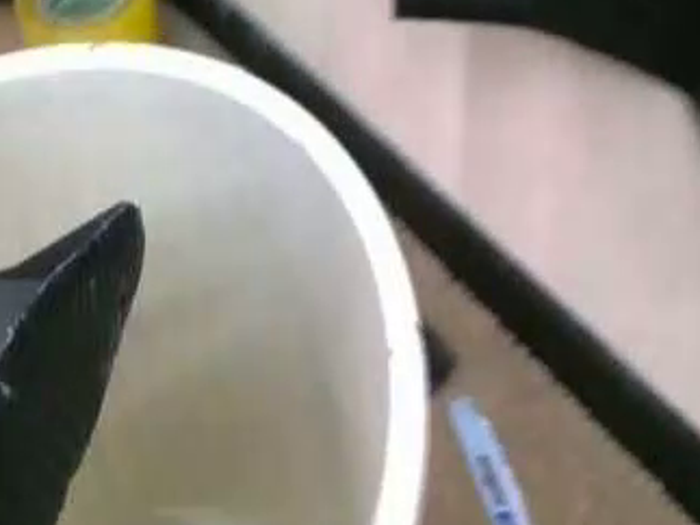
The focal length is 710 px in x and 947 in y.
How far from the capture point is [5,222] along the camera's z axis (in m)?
0.320

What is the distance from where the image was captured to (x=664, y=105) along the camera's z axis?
0.378 metres

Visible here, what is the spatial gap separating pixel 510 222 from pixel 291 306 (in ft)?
0.795

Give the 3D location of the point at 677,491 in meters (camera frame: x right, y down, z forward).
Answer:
(0.222, 0.116, 0.481)

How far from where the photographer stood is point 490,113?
0.485 m

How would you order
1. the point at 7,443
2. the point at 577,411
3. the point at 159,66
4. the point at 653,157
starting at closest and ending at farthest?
1. the point at 7,443
2. the point at 159,66
3. the point at 653,157
4. the point at 577,411

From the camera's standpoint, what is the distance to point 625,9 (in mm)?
344

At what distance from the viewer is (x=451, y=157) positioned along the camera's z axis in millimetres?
535

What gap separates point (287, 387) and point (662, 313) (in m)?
0.239

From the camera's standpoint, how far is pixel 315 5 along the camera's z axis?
59.7 cm

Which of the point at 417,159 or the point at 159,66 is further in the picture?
the point at 417,159

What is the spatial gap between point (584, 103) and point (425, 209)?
0.604 ft

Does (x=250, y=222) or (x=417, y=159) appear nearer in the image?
(x=250, y=222)

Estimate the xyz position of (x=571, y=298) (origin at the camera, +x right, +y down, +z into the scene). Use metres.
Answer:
(0.154, 0.018, 0.494)

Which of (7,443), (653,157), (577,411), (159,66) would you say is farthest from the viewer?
(577,411)

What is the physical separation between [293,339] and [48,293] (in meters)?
0.244

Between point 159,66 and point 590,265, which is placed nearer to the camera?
point 159,66

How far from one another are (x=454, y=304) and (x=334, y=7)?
8.14 inches

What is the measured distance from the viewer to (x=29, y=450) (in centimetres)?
8.5

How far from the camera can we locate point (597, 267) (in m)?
0.463

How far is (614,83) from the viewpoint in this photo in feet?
1.308

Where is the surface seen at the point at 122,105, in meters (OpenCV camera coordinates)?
(-0.099, -0.051, 0.305)

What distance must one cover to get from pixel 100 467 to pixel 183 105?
0.206m
